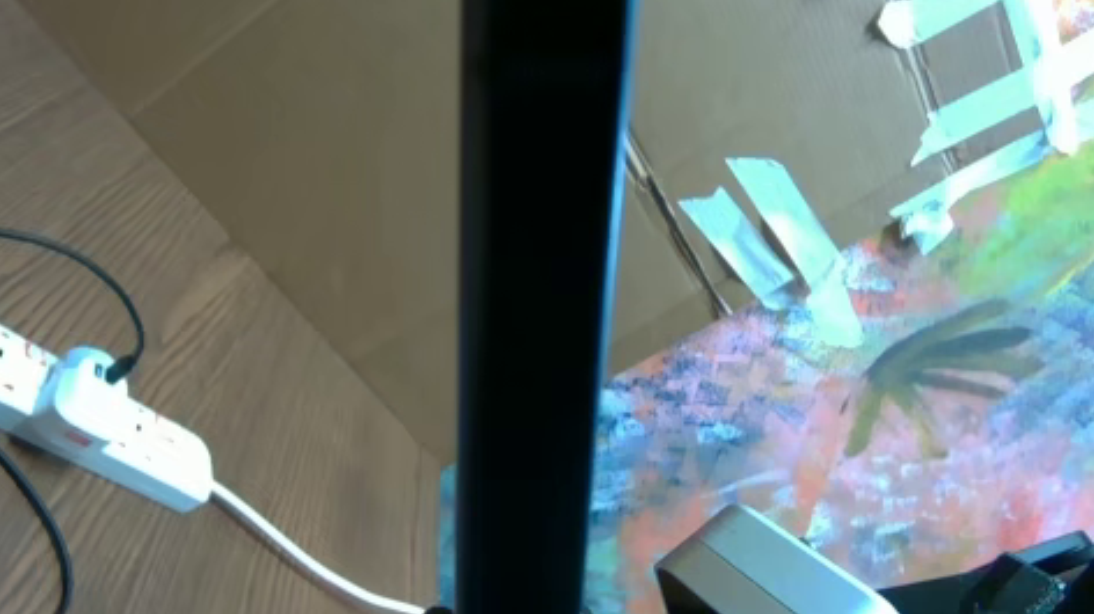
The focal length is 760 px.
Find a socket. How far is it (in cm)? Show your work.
Position in the image: (42, 397)
Opposite edges: (57, 455), (105, 352)
Apparent span = √((105 − 57)² + (455 − 352)²) = 114 px
Physical span ≈ 7.4 cm
Depth = focal length × physical span / apparent span = 760 × 7.4 / 114 = 49.3 cm
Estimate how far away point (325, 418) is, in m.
0.864
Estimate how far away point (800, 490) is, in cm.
118.1
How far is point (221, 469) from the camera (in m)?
0.655
